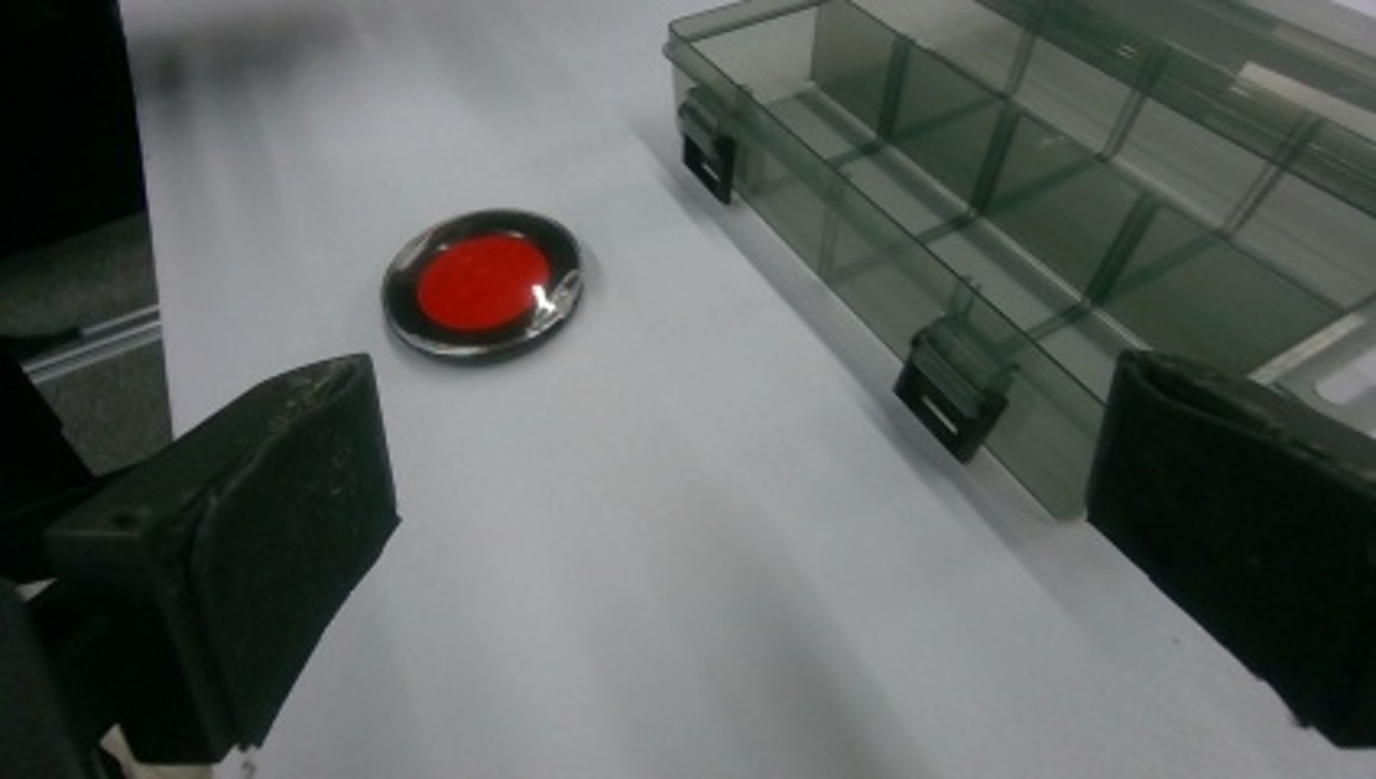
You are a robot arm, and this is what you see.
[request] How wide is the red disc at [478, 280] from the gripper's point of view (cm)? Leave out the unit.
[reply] 3.9
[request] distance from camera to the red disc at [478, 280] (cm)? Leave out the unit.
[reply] 21.7
